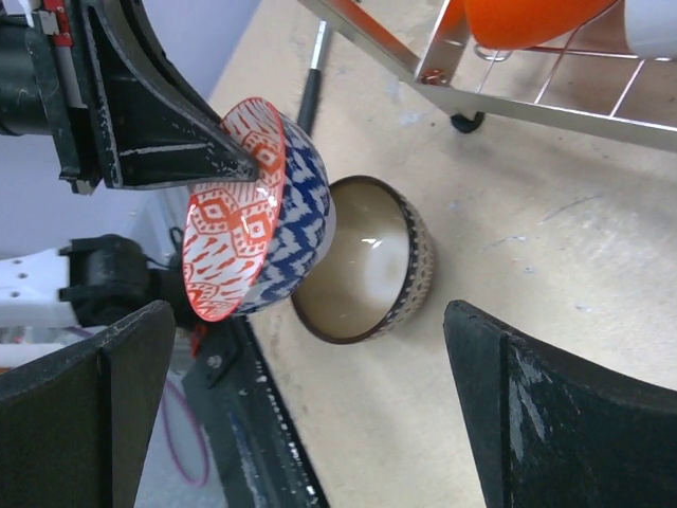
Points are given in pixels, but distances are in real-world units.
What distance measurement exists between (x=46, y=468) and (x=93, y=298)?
36.7 cm

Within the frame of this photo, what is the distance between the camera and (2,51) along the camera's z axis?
8.22 inches

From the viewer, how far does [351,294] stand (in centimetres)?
35.8

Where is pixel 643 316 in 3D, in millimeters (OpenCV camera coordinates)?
(151, 31, 234)

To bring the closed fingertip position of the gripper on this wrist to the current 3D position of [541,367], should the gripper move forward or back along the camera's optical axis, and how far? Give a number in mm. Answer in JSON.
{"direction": "back", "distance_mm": 58}

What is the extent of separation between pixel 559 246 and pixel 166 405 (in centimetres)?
47.3

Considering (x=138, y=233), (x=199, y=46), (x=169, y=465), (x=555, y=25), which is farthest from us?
(x=138, y=233)

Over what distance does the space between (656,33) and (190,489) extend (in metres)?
0.526

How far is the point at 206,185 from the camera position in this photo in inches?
10.40

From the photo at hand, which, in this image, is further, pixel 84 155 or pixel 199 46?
pixel 199 46

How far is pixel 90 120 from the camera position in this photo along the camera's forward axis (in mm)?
226

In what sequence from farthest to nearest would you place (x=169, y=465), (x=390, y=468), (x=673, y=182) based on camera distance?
(x=169, y=465), (x=390, y=468), (x=673, y=182)

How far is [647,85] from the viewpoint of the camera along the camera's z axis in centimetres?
25.1

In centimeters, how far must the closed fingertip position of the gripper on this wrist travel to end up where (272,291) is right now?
5.6

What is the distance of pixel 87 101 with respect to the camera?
0.698ft

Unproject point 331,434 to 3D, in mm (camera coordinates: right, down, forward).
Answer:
(-6, 144, 363)

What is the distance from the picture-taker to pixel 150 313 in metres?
0.126

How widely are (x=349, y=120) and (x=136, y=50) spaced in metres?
0.221

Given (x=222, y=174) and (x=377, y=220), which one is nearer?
(x=222, y=174)

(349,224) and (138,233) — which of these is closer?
(349,224)

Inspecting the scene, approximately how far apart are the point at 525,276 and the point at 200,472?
0.385 meters

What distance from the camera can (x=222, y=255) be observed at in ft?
0.788

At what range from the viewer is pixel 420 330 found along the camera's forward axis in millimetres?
322

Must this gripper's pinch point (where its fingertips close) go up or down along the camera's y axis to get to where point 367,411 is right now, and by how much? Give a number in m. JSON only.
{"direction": "down", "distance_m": 0.099}

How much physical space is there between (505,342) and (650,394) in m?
0.033

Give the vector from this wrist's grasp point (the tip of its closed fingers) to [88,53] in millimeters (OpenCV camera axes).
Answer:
(-104, -109, 54)

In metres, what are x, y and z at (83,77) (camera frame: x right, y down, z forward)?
(-0.118, -0.081, 0.205)
